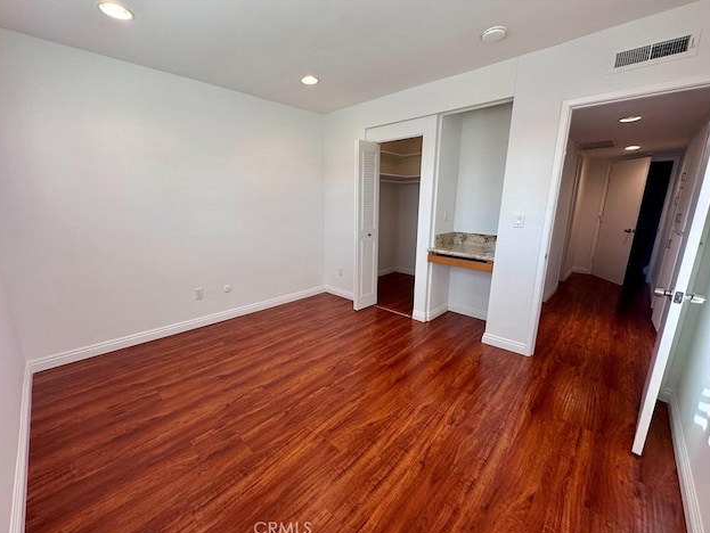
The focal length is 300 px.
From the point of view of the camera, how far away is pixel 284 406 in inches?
81.5

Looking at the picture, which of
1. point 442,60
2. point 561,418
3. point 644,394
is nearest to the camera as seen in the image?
point 644,394

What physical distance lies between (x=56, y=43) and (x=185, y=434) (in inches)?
116

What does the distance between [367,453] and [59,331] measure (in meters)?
2.67

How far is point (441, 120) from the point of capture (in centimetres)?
305

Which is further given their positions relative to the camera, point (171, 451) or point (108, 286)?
point (108, 286)

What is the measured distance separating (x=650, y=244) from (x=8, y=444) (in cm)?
848

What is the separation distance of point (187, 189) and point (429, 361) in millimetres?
2872

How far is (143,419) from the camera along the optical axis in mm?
1922

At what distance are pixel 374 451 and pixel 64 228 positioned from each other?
2.87 meters

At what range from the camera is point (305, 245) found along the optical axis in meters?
4.21

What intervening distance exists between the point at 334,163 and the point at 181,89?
1.89m

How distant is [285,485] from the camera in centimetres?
150

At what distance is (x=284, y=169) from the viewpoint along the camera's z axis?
3760 mm

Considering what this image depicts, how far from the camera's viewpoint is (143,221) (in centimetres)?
276

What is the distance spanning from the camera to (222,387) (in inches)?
88.7

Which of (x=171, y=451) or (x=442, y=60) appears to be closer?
(x=171, y=451)

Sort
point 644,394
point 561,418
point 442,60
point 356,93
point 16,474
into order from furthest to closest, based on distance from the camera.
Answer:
point 356,93
point 442,60
point 561,418
point 644,394
point 16,474

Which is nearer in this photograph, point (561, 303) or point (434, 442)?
point (434, 442)

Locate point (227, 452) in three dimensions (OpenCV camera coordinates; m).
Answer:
(-0.72, 1.05, 1.69)

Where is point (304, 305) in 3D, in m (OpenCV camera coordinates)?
(-0.67, 0.53, 3.99)

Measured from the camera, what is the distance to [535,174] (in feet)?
8.12

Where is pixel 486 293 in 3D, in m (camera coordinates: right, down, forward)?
(1.55, 0.32, 3.56)
